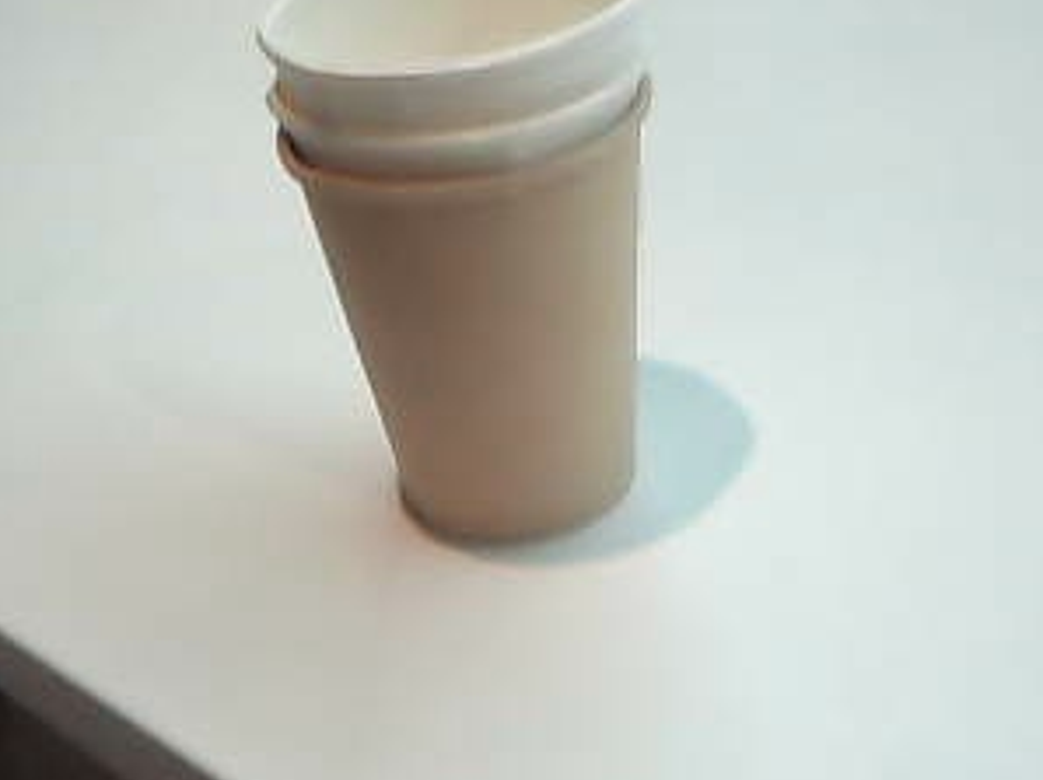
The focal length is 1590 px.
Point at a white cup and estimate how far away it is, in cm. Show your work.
Position in the image: (439, 71)
Edges: (279, 79), (637, 34)
Span in pixels = √((637 − 279)² + (79 − 34)²) = 361 px
True span ≈ 6.6 cm
Depth = focal length × true span ÷ span in pixels = 1590 × 6.6 ÷ 361 = 29.1 cm
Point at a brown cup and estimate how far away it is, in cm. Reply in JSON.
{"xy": [484, 288], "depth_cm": 30.2}
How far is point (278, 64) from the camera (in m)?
0.298
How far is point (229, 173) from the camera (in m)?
0.535
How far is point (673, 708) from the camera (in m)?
0.297
